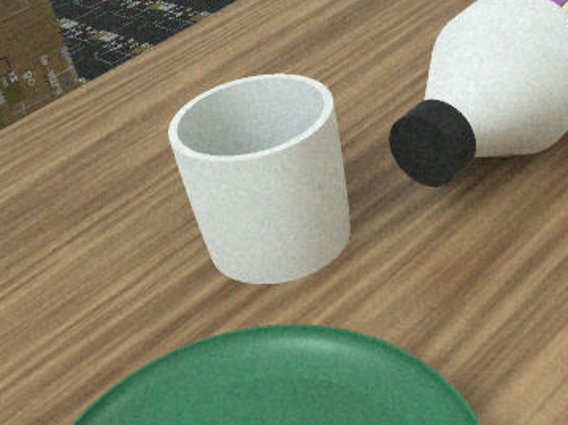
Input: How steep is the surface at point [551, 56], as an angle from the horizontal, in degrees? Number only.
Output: 57
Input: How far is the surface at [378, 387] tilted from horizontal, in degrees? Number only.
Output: 23
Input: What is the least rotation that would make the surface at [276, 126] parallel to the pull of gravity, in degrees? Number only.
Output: 1
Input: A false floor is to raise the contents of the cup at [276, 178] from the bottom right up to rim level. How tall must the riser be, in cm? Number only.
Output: 5.4
